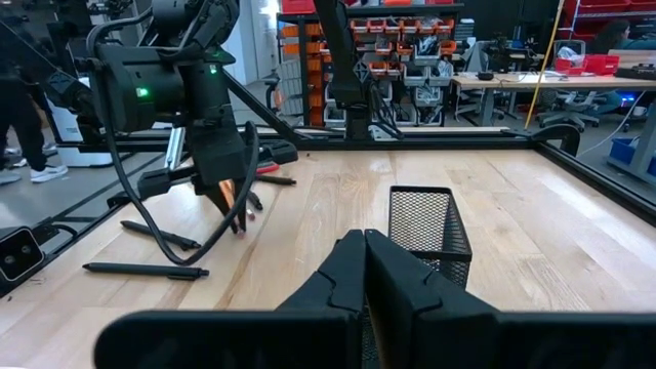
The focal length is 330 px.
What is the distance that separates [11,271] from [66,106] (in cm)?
49.0

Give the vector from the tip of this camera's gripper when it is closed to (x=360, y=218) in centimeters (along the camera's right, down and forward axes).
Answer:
(3.2, 2.7, 33.9)

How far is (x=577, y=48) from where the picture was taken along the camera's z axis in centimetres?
267.0

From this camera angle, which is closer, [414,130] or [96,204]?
[414,130]

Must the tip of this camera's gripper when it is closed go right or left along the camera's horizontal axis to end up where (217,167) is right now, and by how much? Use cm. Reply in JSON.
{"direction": "left", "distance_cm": 12.4}

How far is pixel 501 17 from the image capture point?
358.3cm

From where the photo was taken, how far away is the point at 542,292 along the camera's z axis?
312 mm

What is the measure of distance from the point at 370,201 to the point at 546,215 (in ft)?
0.784

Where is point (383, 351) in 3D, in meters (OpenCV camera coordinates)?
(0.013, 0.040, 0.080)

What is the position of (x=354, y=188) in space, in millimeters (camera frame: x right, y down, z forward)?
(41, 4, 537)

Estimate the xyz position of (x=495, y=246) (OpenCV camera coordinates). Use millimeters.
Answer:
(194, 71, 382)

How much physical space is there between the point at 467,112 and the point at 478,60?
65.0 centimetres

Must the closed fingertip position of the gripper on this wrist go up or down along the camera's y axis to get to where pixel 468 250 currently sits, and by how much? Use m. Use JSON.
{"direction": "down", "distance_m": 0.023}

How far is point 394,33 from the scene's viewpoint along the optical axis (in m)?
2.085

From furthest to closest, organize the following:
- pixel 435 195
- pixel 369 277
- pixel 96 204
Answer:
1. pixel 96 204
2. pixel 435 195
3. pixel 369 277

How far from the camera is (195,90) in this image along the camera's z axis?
1.119 feet

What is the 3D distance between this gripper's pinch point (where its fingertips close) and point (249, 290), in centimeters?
25.0

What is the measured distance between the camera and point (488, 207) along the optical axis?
0.466 meters

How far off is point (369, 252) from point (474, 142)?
2.245ft

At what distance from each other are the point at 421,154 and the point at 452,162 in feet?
0.225

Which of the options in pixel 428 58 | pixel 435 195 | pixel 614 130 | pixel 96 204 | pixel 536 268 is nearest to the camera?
pixel 435 195

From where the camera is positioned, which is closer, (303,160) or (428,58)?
(303,160)

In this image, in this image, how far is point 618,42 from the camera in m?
3.118

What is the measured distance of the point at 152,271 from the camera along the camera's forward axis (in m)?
0.348

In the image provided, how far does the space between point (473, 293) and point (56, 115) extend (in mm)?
3660

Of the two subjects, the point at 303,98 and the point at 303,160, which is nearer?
the point at 303,160

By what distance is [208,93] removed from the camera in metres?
0.347
